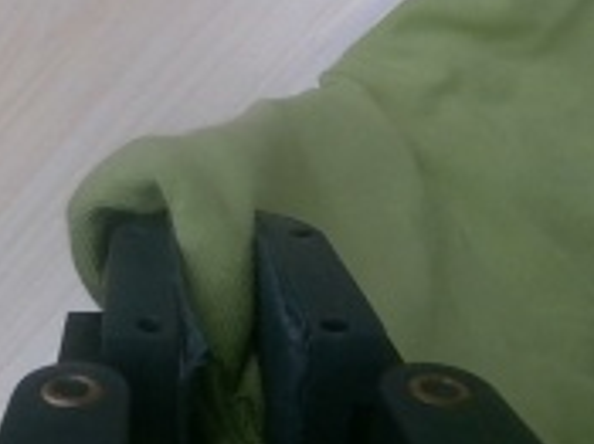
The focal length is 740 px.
1. What's the 3D distance pixel (412, 22) to pixel (110, 62) (cm)? Answer in JSON.
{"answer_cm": 13.2}
2. I need to know if pixel (575, 194) is closer than 14 cm to the camera. Answer in JSON.
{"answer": false}
3. What depth would a depth sensor at the camera report for pixel (412, 22) (cm)? Answer in JSON.
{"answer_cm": 27.8}
4. Along the optical axis, what's the offset from pixel (341, 150) to pixel (110, 62) (cm)? Answer in JSON.
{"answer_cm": 8.0}
5. how far pixel (42, 55) from pixel (575, 35)
Answer in cm. Answer in JSON.
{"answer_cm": 21.6}
6. Is pixel (575, 35) nearer to the point the photo was taken from than pixel (42, 55)? Answer in JSON.
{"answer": true}
